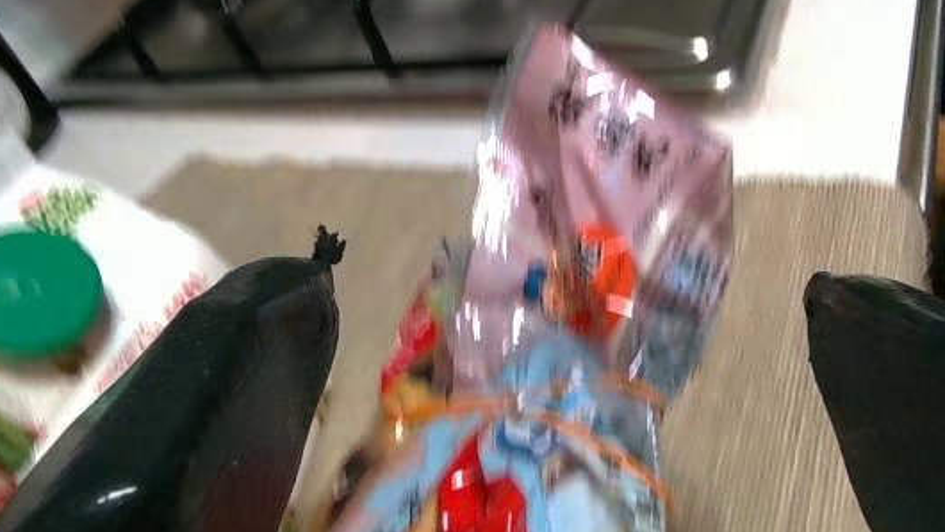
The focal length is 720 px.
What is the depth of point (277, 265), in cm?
9.3
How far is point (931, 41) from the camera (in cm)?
26.3
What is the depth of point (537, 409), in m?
0.14
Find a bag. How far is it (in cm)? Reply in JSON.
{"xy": [583, 382], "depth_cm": 14.4}
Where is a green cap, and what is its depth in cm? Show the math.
Position in the image: (24, 293)
Edges: (14, 364), (37, 228)
Size in the image = √((37 - 14)² + (364 - 228)²) = 138 px
Actual size ≈ 2.9 cm
Distance = focal length × actual size / size in the image = 720 × 2.9 / 138 = 15.1 cm
